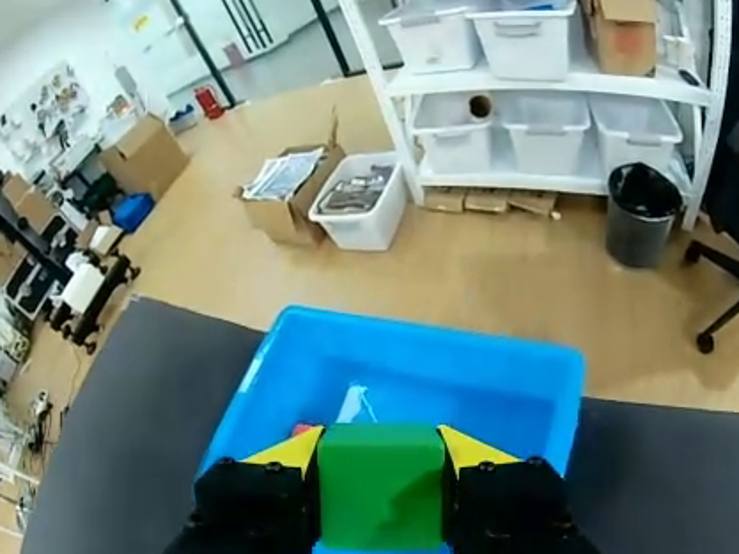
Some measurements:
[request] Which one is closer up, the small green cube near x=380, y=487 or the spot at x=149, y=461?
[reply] the small green cube near x=380, y=487
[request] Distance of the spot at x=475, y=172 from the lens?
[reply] It's roughly 130.3 cm from the lens.
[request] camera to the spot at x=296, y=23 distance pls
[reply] Roughly 271.1 cm.
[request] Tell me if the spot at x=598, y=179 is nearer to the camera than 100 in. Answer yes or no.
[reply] yes
